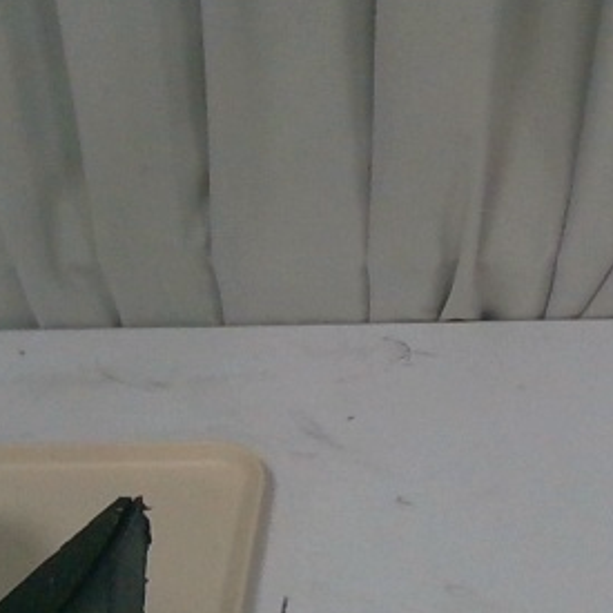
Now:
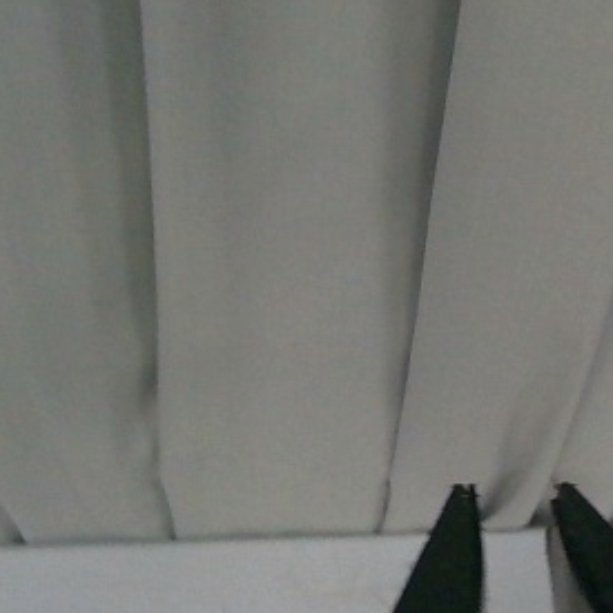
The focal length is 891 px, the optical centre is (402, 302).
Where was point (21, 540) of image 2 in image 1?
[120, 323]
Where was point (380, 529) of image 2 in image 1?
[368, 318]
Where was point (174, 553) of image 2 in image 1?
[223, 331]
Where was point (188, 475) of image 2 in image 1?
[231, 262]
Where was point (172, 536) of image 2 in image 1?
[222, 321]
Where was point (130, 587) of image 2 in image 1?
[193, 346]
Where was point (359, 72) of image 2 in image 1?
out of view
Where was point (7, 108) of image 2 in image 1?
out of view
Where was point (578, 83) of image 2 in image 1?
out of view
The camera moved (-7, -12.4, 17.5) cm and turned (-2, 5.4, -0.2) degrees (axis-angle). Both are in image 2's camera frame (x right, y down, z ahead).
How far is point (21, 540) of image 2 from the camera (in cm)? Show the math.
Same point in image 1: (120, 323)
Lens distortion: small
Without the rotation = (120, 323) rotated by (2, -5.4, 0.2) degrees = (25, 291)
Shift in y = 291 − 540 = -249 px
Pixels from centre = 291 − 302 = -11 px
Depth = (focal length × move down − pixels from centre × move ahead) ÷ shift = (891 × (-12.4) − (-11) × 17.5) ÷ (-249) = (-11048.4 − (-192.5)) ÷ (-249) = -10855.9 ÷ (-249) = 43.6 cm
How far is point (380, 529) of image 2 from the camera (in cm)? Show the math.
Same point in image 1: (368, 318)
Lens distortion: small
Without the rotation = (368, 318) rotated by (2, -5.4, 0.2) degrees = (283, 287)
Shift in y = 287 − 529 = -242 px
Pixels from centre = 287 − 302 = -15 px
Depth = (focal length × move down − pixels from centre × move ahead) ÷ shift = (891 × (-12.4) − (-15) × 17.5) ÷ (-242) = (-11048.4 − (-262.5)) ÷ (-242) = -10785.9 ÷ (-242) = 44.6 cm
